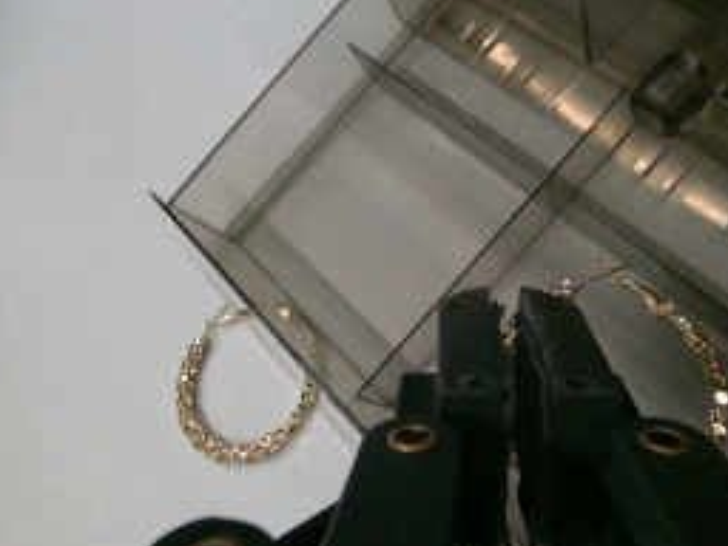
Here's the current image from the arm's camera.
From where the camera stands, is pixel (598, 334) or pixel (666, 447) closer?
Answer: Pixel (666, 447)
From where the camera stands, is pixel (217, 106) or pixel (527, 49) closer?
Answer: Pixel (527, 49)
From where the camera stands, is pixel (464, 322) or pixel (342, 305) closer?
Answer: Pixel (464, 322)
